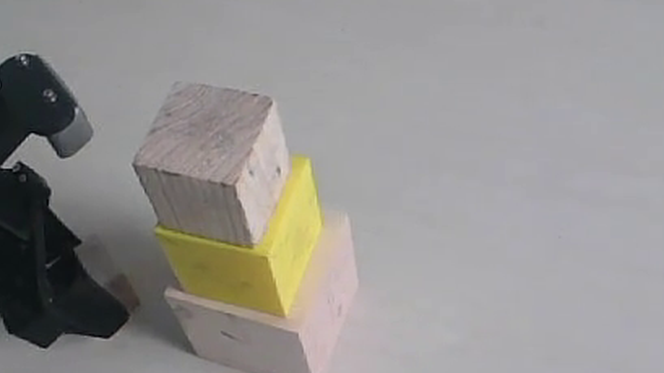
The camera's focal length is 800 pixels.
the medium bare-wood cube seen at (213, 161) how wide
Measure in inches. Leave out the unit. 2.7
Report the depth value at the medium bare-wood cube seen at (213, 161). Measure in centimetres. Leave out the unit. 33.2
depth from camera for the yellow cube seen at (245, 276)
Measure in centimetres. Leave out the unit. 38.8
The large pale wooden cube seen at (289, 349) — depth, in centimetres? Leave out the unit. 43.5
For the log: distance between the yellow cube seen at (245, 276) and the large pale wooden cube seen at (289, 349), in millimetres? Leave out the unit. 65
